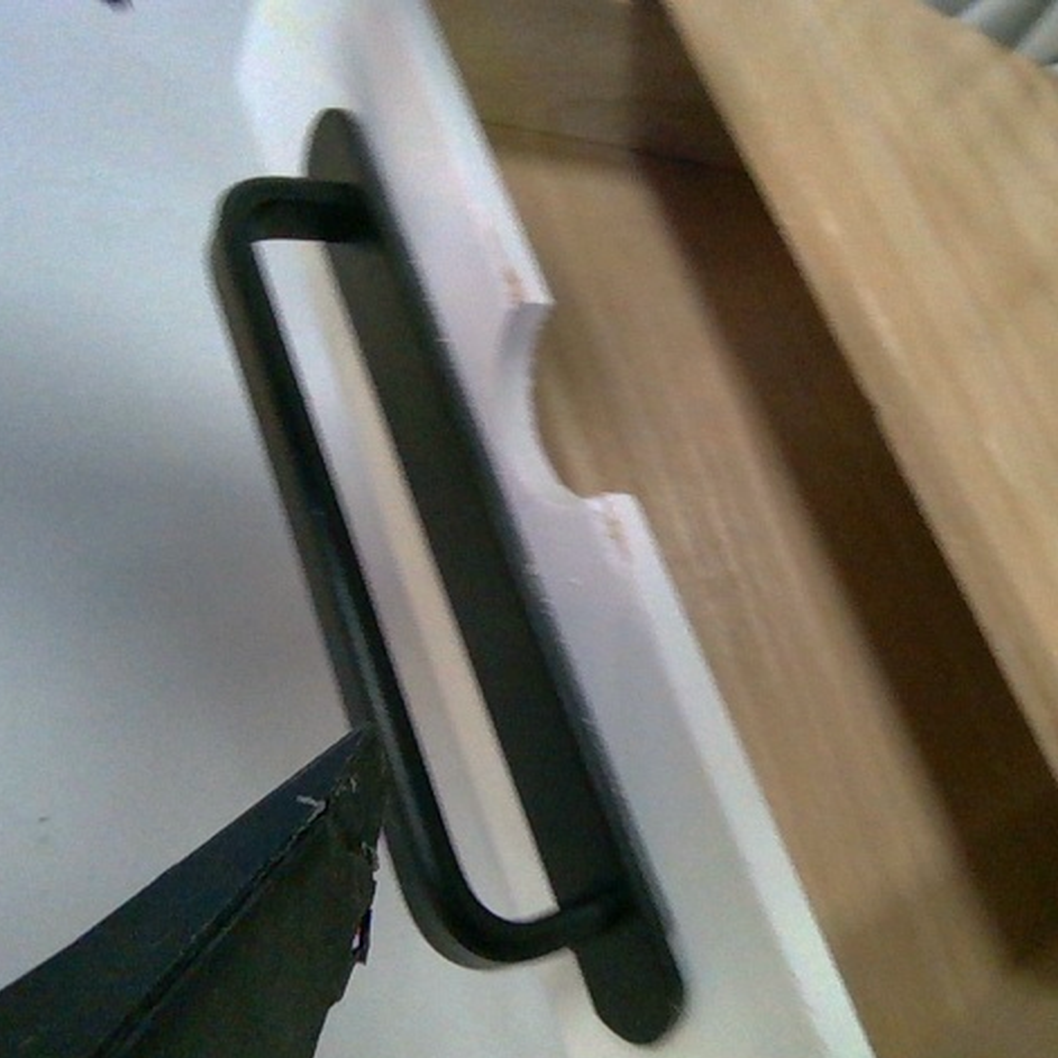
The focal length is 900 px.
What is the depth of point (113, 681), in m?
0.273
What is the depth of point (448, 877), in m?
0.141
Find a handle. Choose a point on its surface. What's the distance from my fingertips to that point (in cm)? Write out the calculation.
Where the fingertips would meet: at (736, 750), depth ≈ 10.0 cm
Handle: at (607, 922), depth ≈ 15.2 cm
Forward = object depth − fingertip depth = 15.2 − 10.0 = 5.2 cm
Right of the fingertips ≈ -1.8 cm
Down from the fingertips ≈ 4.1 cm
Distance = √(forward² + right² + down²) = √(5.2² + (-1.8)² + 4.1²) = 6.9 cm
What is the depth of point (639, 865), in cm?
15.1
